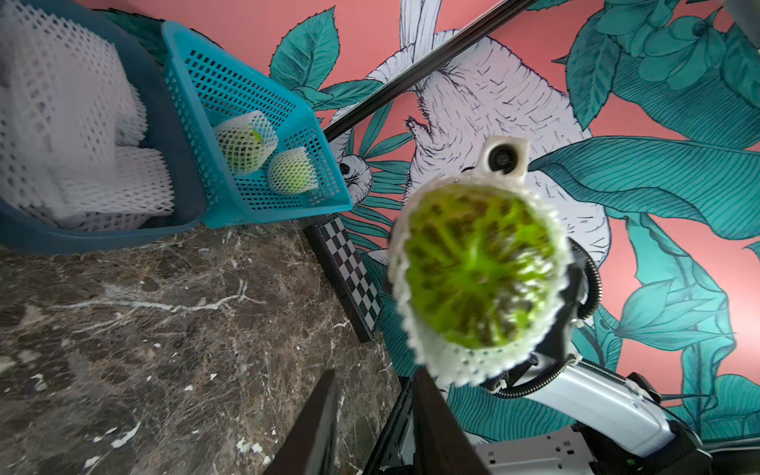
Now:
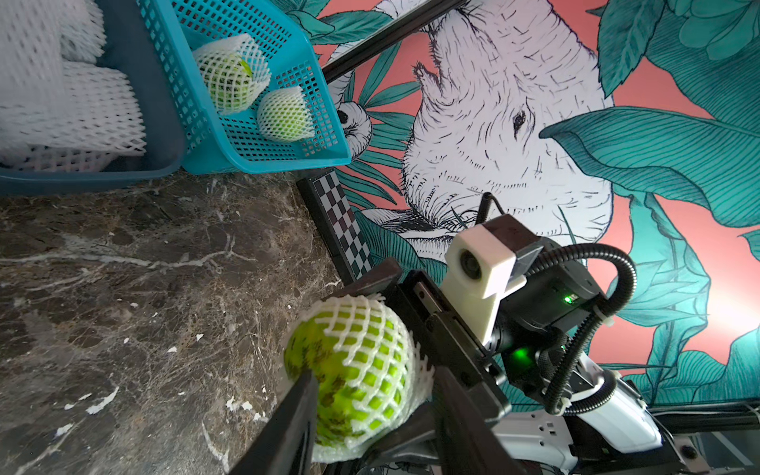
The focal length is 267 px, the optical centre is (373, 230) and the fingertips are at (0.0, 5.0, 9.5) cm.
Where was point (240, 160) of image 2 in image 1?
[252, 212]
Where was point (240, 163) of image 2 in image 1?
[252, 215]
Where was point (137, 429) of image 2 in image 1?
[154, 465]
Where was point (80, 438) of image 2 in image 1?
[104, 471]
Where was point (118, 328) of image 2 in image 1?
[142, 366]
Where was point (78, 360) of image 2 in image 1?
[108, 395]
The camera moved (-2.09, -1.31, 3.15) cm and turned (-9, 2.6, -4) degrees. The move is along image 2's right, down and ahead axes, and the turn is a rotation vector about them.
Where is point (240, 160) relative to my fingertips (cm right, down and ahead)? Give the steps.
In image 1: (252, 212)
Lens distortion: small
With the camera's turn undone = (252, 212) rotated by (9, -2.6, 4) degrees = (237, 159)
Disparity in x = 237 - 240 = -3 px, too small to triangulate
Depth by eye ≈ 27.4 cm
Right of the camera ≈ -13.6 cm
Down from the camera ≈ -6.8 cm
Offset = (right, down, depth) - fingertips = (-13.6, -6.8, 27.4) - (0.0, 5.0, 9.5) = (-13.6, -11.8, 17.9) cm
Between the fingers? no
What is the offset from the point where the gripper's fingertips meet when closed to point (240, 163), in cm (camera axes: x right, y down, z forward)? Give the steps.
In image 1: (252, 215)
Lens distortion: small
With the camera's turn undone = (252, 215) rotated by (9, -2.6, 4) degrees = (237, 162)
Disparity in x = 237 - 240 = -3 px, too small to triangulate
Depth by eye ≈ 27.3 cm
Right of the camera ≈ -13.6 cm
Down from the camera ≈ -6.4 cm
Offset = (right, down, depth) - fingertips = (-13.6, -6.4, 27.3) - (0.0, 5.0, 9.5) = (-13.6, -11.4, 17.8) cm
Between the fingers? no
